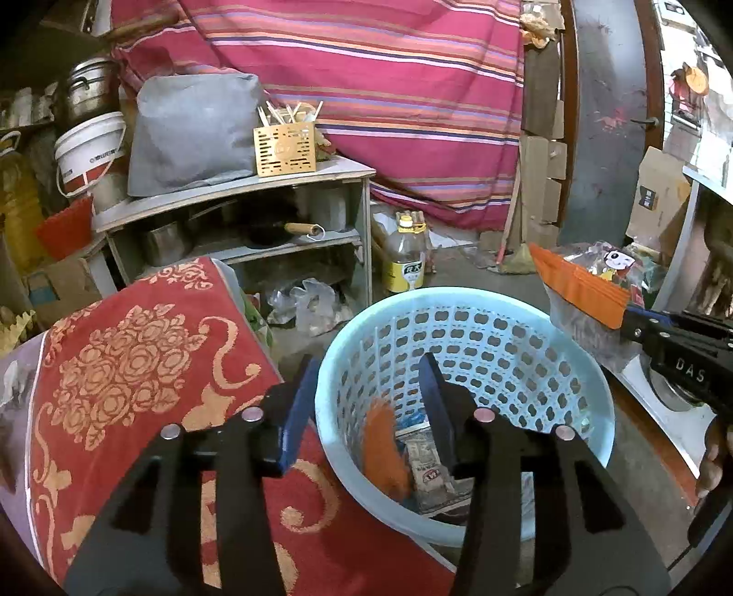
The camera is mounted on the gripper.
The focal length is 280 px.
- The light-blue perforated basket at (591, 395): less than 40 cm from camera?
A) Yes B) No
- A
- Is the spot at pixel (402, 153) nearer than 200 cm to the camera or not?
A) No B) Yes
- B
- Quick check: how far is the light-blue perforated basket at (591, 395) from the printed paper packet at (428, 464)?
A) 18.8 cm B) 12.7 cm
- A
